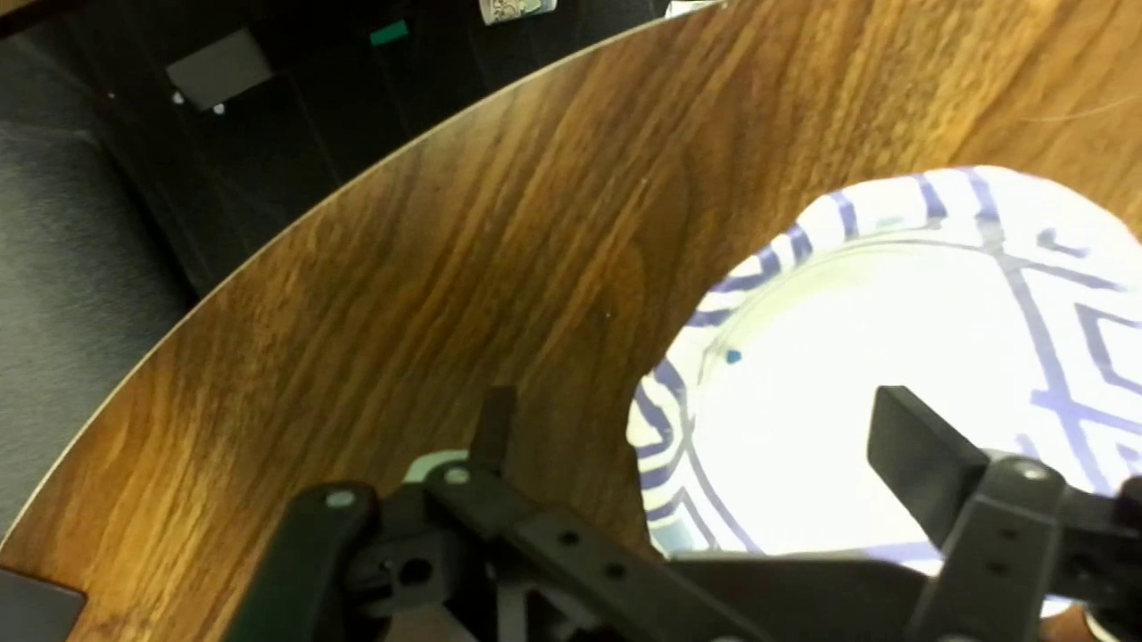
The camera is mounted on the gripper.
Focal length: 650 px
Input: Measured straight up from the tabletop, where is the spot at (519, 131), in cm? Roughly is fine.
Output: approximately 0 centimetres
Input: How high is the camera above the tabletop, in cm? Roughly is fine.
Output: approximately 18 centimetres
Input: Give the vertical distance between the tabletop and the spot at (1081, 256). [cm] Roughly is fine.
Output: approximately 2 centimetres
